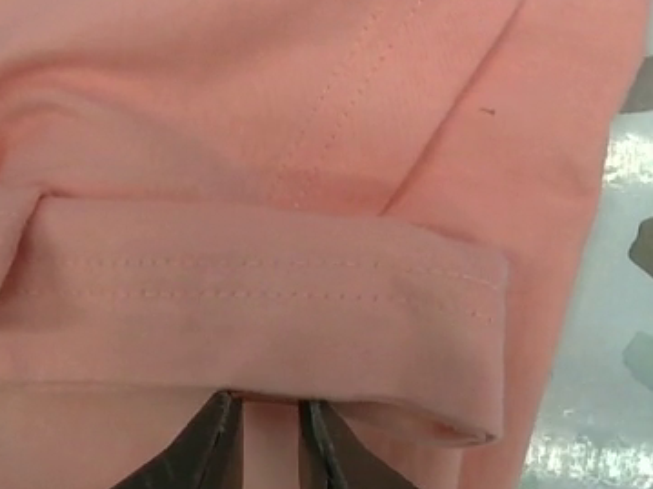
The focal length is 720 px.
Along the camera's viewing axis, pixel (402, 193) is 163 millimetres out.
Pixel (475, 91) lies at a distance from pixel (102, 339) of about 96 millimetres.
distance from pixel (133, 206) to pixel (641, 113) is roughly 112 millimetres
